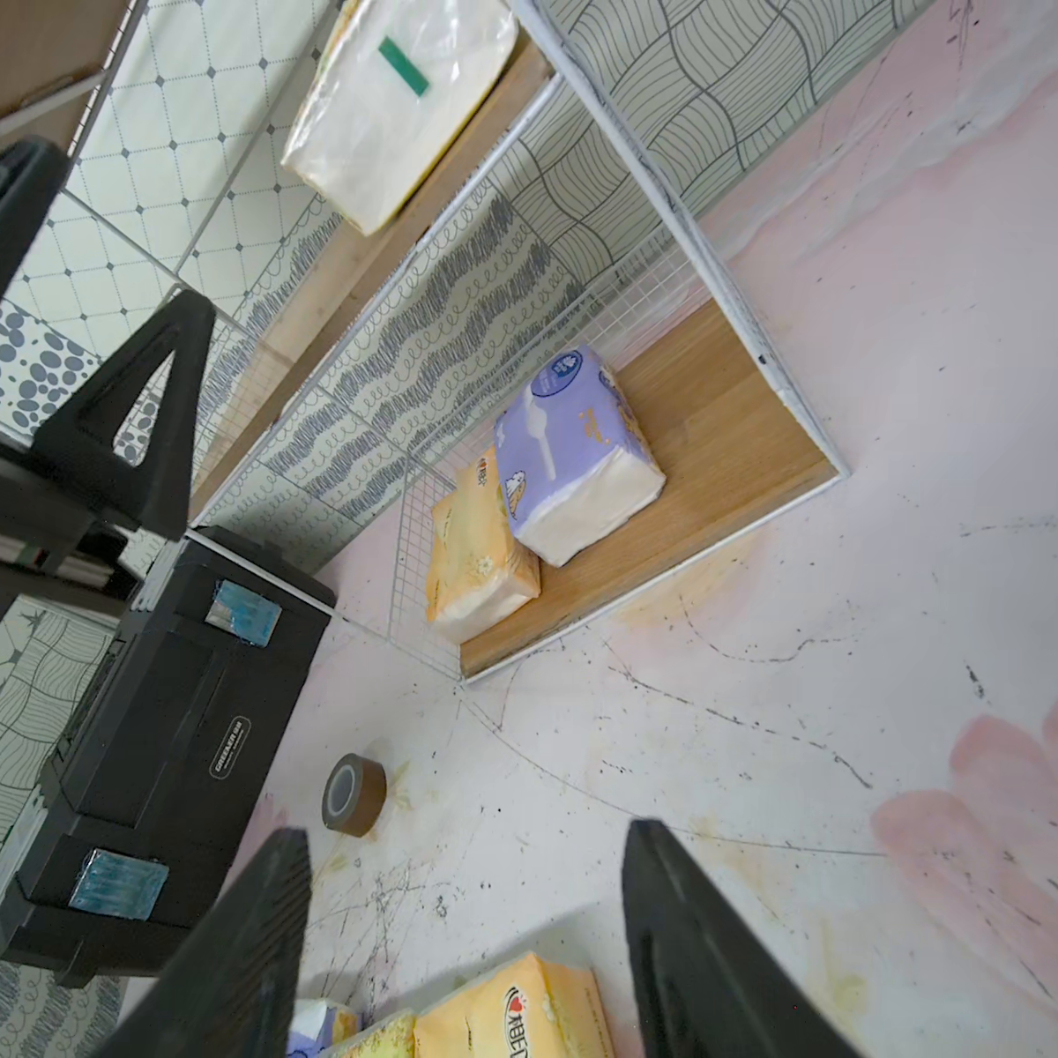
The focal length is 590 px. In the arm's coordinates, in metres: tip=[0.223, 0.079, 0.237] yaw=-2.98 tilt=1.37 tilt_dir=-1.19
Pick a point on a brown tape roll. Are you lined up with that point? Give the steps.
Brown tape roll: pixel (354, 792)
Going straight down, the gripper lands at: (945, 1038)
Offset right in the image ≈ -0.333 m
Offset up in the image ≈ 0.171 m
Image right, in the arm's axes = (cos(yaw), sin(yaw)) = (cos(-2.98), sin(-2.98)) = (-0.987, -0.161)
Image up, in the arm's axes = (-sin(yaw), cos(yaw)) = (0.161, -0.987)
Move = offset right × image right + offset up × image up = -0.333 × (-0.987, -0.161) + 0.171 × (0.161, -0.987) = (0.356, -0.115) m
New position = tip + move = (0.223, 0.079) + (0.356, -0.115) = (0.579, -0.036) m
Length of the move = √(0.356² + (-0.115)²) = 0.374 m
Lined up (within 0.02 m)? 0.374 ≥ 0.02, so no
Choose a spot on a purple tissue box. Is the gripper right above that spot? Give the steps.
Purple tissue box: pixel (575, 459)
Going straight down, the gripper lands at: (945, 1038)
Offset right in the image ≈ -0.050 m
Offset up in the image ≈ 0.273 m
Image right, in the arm's axes = (cos(yaw), sin(yaw)) = (cos(-2.98), sin(-2.98)) = (-0.987, -0.161)
Image up, in the arm's axes = (-sin(yaw), cos(yaw)) = (0.161, -0.987)
Move = offset right × image right + offset up × image up = -0.050 × (-0.987, -0.161) + 0.273 × (0.161, -0.987) = (0.093, -0.261) m
New position = tip + move = (0.223, 0.079) + (0.093, -0.261) = (0.316, -0.182) m
Length of the move = √(0.093² + (-0.261)²) = 0.277 m
Lined up (within 0.02 m)? 0.277 ≥ 0.02, so no
